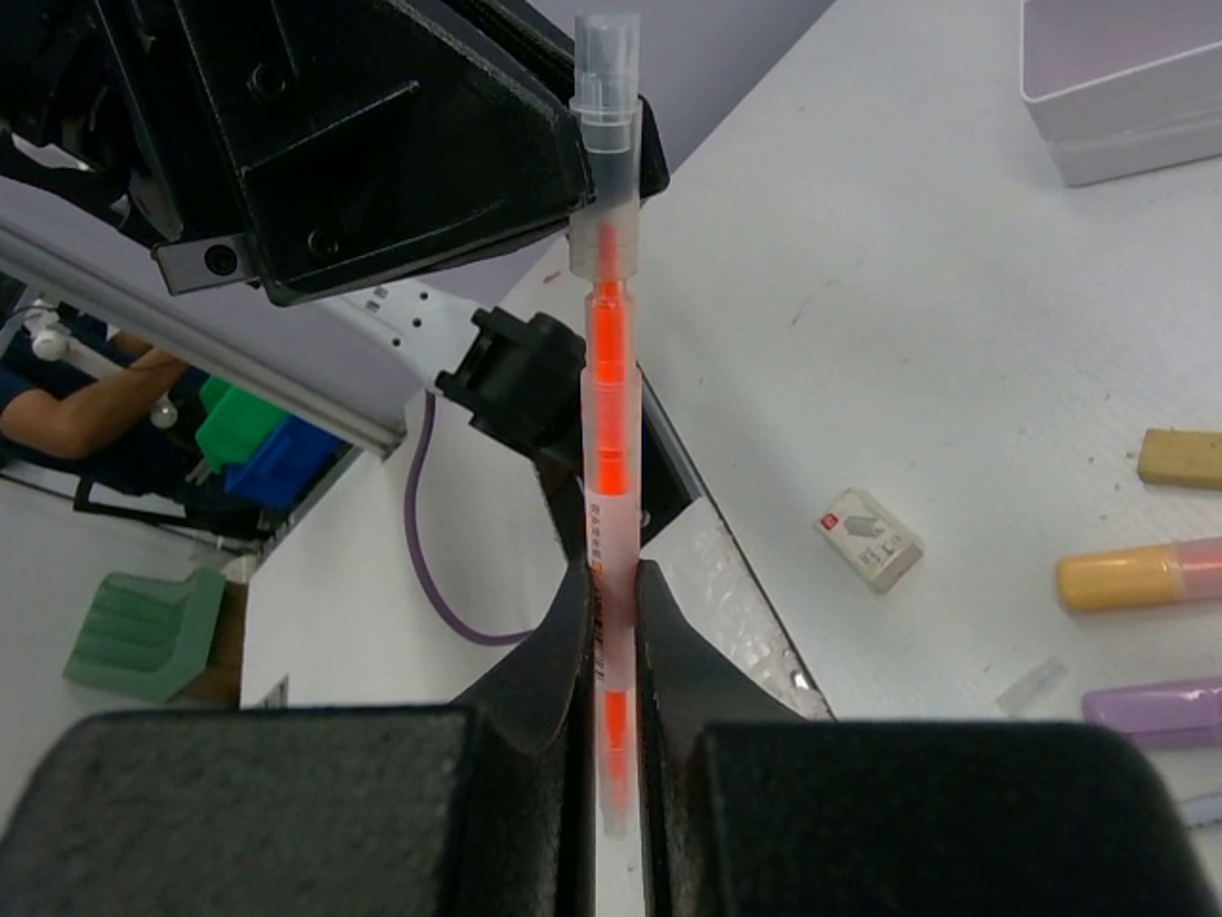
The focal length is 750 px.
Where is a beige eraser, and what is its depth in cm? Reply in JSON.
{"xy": [1179, 457], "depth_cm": 31.6}
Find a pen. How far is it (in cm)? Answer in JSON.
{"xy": [608, 325], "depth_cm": 11.5}
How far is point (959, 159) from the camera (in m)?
0.48
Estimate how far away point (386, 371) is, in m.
0.82
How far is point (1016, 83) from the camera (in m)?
0.47
